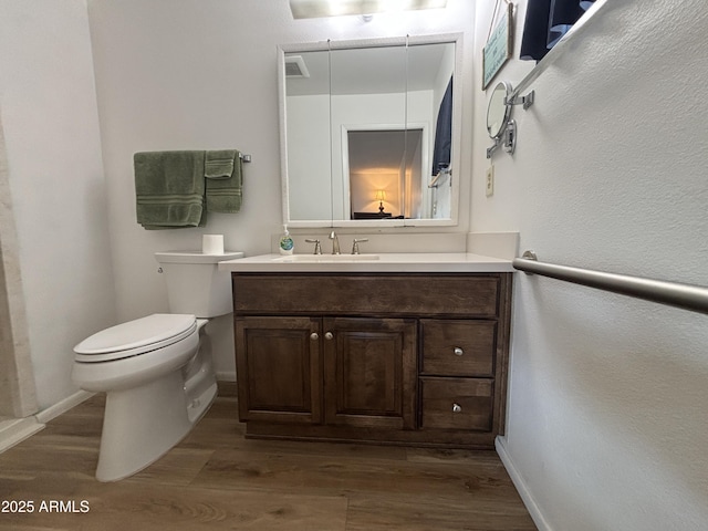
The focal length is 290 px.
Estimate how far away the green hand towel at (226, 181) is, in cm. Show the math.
Opposite edges: (222, 150), (224, 213)
Real size ≈ 34.6 cm
Size in pixels = √((224 - 222)² + (213 - 150)²) = 63 px
Distance from the camera = focal length · real size / size in pixels = 290 · 34.6 / 63 = 159.3 cm
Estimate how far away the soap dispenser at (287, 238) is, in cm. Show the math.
Opposite edges: (286, 225), (284, 254)
Real size ≈ 16.0 cm
Size in pixels = √((286 - 284)² + (254 - 225)²) = 29 px
Distance from the camera = focal length · real size / size in pixels = 290 · 16.0 / 29 = 160.0 cm
